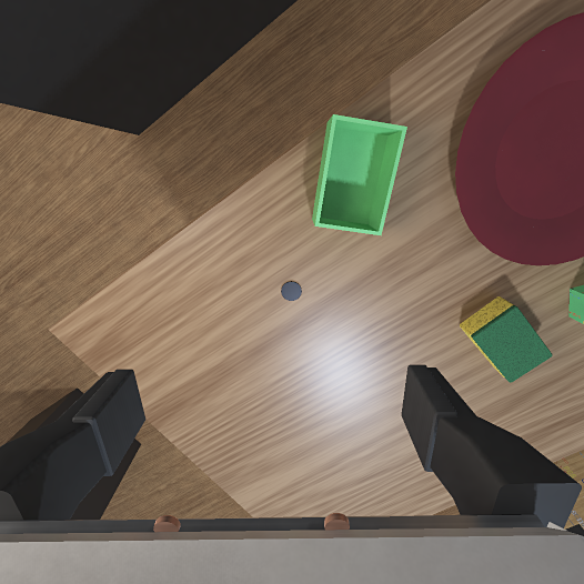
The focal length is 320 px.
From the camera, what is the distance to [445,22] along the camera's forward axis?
3.137ft

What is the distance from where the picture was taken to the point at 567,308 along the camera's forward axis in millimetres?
379

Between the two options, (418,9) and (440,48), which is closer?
(440,48)

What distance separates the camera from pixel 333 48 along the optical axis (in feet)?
3.21

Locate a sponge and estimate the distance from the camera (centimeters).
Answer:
[506, 339], 35.5 centimeters

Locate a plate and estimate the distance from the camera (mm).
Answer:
(541, 148), 313 mm

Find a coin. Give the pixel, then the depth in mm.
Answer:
[291, 291], 368 mm

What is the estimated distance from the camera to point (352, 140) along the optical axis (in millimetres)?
311

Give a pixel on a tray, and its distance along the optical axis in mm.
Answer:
(356,174), 322 mm

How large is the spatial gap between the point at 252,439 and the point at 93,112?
2.720 ft

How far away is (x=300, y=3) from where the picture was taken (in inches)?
37.04

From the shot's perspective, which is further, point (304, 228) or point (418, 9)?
point (418, 9)

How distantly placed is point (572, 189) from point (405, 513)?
508 mm

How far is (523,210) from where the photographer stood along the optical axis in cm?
33.4

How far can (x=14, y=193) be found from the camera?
3.702ft

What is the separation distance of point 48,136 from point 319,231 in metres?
1.19

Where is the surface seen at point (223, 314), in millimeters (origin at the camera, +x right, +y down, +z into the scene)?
(-82, 27, 380)

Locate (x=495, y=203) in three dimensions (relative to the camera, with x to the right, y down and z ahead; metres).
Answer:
(0.211, -0.092, 0.328)

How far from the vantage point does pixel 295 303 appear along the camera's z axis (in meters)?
0.38

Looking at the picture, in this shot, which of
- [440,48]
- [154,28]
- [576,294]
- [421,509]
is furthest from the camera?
[154,28]

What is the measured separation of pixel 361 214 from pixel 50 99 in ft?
2.26
